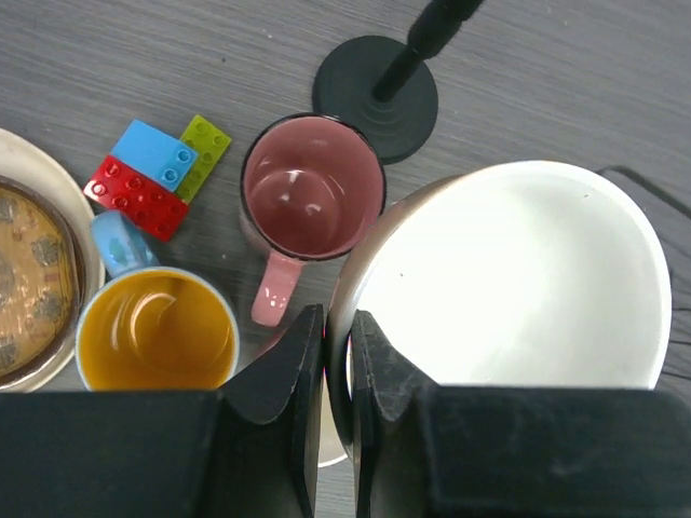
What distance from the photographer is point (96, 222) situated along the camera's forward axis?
0.263 m

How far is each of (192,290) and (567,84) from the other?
40.1cm

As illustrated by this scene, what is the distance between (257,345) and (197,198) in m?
0.127

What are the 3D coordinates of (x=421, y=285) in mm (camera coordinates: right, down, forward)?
(29, 10, 178)

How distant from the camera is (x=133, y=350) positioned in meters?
0.295

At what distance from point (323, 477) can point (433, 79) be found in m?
0.350

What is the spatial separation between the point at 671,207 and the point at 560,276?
0.401m

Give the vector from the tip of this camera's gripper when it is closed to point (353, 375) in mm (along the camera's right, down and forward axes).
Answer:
(6, 5, -56)

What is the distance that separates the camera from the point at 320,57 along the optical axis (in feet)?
1.304

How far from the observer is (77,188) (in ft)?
1.100

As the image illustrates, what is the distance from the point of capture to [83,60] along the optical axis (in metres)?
0.353

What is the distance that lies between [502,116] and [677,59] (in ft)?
0.723

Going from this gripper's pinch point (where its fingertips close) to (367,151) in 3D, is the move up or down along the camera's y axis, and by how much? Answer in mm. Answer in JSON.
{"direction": "up", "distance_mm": 83}

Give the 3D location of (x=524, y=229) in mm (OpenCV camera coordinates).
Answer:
(63, -10, 164)

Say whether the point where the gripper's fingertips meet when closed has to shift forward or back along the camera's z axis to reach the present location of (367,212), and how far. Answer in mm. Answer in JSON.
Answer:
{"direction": "forward", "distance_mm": 136}

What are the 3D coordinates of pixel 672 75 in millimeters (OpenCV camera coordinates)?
(340, -192, 483)

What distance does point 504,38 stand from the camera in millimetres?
440

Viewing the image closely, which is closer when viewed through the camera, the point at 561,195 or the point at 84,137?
the point at 561,195

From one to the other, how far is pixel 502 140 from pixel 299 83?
193 mm

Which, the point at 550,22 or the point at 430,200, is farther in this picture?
the point at 550,22

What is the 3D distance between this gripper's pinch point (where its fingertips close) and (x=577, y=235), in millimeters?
87

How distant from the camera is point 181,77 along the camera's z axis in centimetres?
37.0

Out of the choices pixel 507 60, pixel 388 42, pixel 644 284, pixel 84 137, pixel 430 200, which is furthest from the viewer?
pixel 507 60

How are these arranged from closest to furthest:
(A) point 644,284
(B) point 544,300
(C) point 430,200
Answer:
1. (C) point 430,200
2. (A) point 644,284
3. (B) point 544,300

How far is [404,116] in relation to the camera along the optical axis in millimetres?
396

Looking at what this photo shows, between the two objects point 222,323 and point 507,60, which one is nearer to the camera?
point 222,323

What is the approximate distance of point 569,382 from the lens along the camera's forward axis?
0.565 feet
